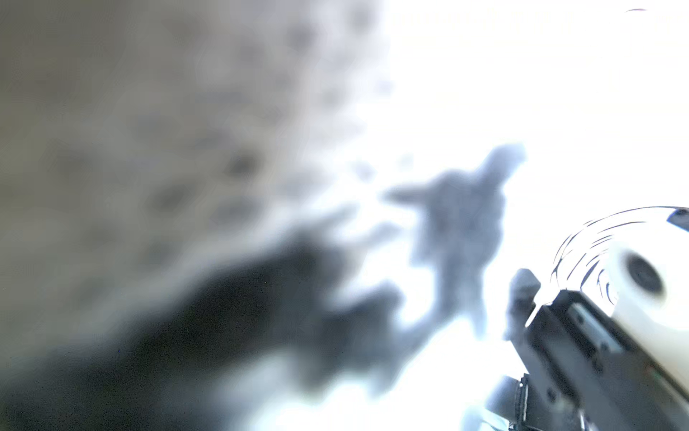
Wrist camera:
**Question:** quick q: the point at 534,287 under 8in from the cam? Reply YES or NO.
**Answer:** YES

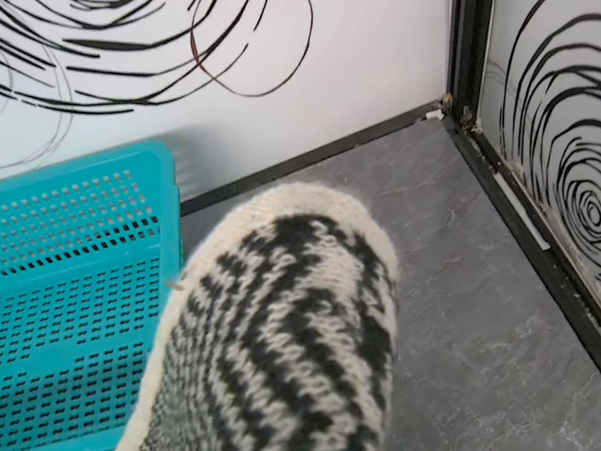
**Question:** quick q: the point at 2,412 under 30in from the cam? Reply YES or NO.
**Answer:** YES

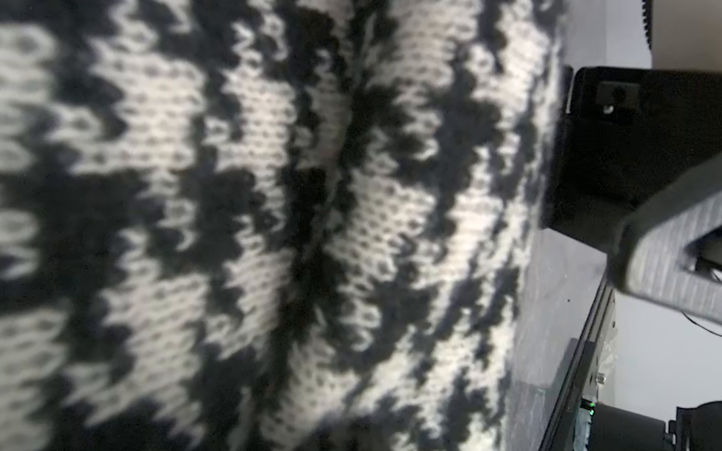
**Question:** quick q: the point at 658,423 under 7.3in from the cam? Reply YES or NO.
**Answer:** NO

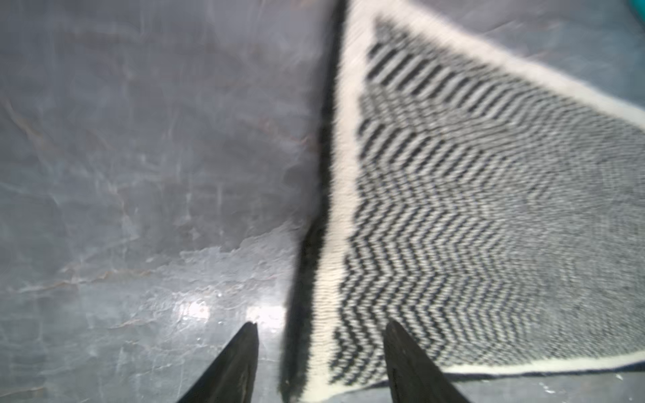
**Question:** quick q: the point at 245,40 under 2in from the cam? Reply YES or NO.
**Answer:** NO

